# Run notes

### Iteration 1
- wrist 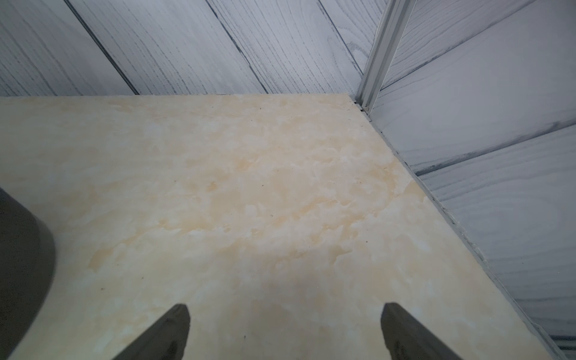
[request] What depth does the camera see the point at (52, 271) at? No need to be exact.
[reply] around 0.16 m
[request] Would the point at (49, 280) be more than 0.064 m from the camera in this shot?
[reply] yes

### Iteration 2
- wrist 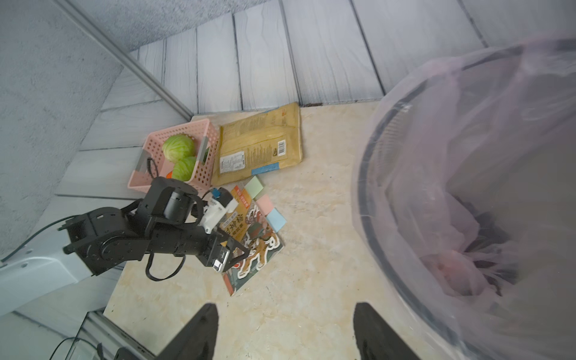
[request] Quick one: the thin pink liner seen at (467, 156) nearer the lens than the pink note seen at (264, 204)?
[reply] yes
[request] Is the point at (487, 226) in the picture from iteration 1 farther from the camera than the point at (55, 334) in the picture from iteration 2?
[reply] no

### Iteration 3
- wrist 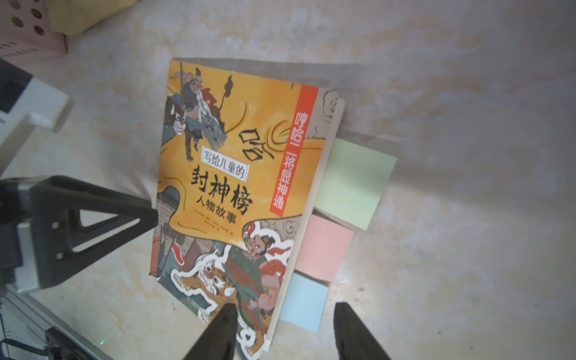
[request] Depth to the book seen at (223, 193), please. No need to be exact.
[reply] around 0.19 m
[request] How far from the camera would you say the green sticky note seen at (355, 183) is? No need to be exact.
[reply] around 0.16 m
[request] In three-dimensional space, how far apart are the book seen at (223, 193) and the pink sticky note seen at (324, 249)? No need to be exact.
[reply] around 0.10 m
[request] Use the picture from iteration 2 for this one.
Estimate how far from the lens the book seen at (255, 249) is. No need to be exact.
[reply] around 0.48 m
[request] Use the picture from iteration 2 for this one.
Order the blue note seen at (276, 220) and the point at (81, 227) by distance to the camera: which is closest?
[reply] the point at (81, 227)
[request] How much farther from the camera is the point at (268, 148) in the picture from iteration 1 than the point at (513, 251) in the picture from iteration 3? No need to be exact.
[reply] 0.15 m
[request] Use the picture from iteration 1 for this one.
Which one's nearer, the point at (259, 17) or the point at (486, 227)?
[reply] the point at (486, 227)
